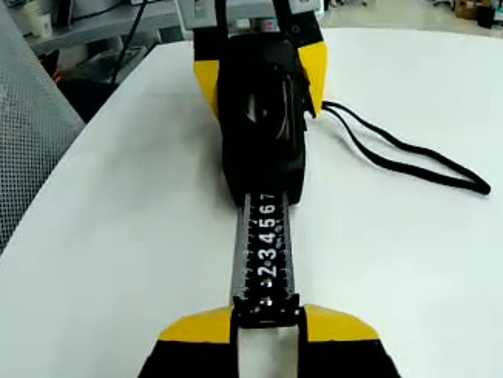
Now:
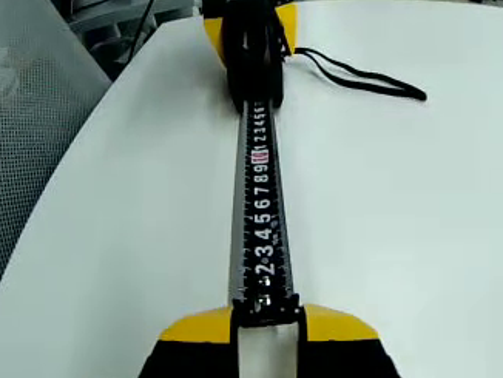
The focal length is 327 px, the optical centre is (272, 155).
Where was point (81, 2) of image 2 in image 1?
[79, 11]
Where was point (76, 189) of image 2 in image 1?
[23, 291]
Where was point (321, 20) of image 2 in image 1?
[344, 55]
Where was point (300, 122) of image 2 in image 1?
[326, 223]
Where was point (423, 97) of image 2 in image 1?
[484, 183]
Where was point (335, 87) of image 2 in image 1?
[371, 161]
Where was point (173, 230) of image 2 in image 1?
out of view
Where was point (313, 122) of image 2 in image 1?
[345, 224]
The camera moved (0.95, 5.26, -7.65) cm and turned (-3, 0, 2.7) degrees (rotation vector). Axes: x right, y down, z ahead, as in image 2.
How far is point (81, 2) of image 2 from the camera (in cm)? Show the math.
Match in image 1: (79, 11)
Lens distortion: too large to triangulate
Depth ≈ 112.9 cm
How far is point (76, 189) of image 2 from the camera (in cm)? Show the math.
Match in image 1: (23, 291)
Lens distortion: too large to triangulate
Depth ≈ 21.8 cm
